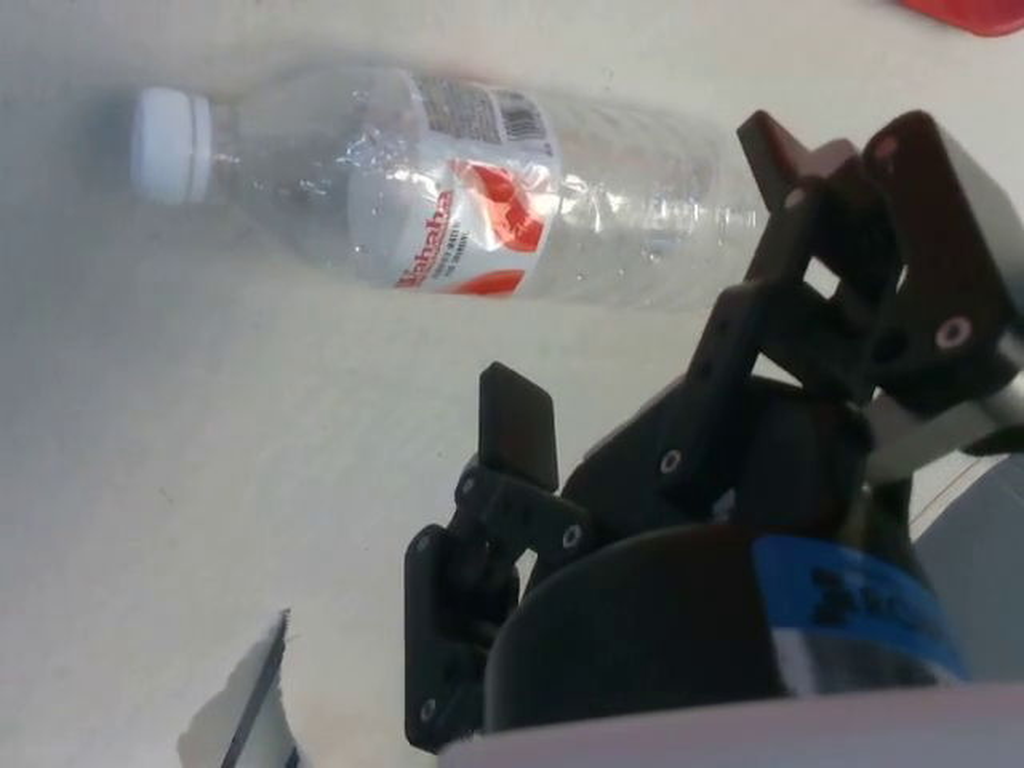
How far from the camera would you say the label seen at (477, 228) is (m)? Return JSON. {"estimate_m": 0.301}
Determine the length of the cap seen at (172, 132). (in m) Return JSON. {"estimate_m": 0.032}
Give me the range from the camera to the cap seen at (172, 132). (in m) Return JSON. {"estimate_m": 0.271}
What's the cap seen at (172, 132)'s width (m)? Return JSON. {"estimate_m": 0.022}
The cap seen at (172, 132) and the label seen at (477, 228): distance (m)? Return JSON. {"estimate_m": 0.091}
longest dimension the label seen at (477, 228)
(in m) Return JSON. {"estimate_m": 0.065}
